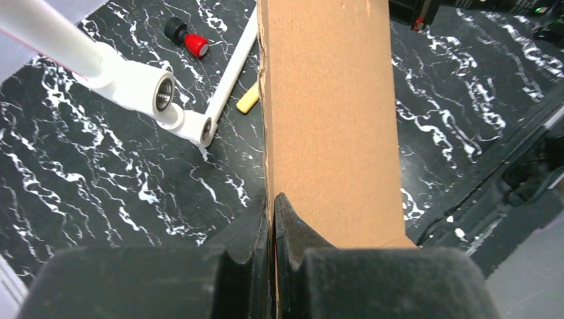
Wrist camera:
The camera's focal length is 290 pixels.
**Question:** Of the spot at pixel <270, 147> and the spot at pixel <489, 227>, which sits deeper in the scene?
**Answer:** The spot at pixel <489, 227>

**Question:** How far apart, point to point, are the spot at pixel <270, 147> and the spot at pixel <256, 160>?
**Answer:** 14.3 inches

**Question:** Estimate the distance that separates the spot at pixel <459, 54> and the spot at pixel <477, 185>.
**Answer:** 10.0 inches

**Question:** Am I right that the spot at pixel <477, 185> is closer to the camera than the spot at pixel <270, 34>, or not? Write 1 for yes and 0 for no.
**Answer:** 0

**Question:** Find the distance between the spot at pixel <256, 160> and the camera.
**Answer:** 20.6 inches

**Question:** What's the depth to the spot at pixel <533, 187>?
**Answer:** 20.3 inches

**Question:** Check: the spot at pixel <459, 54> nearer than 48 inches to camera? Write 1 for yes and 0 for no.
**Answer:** 1

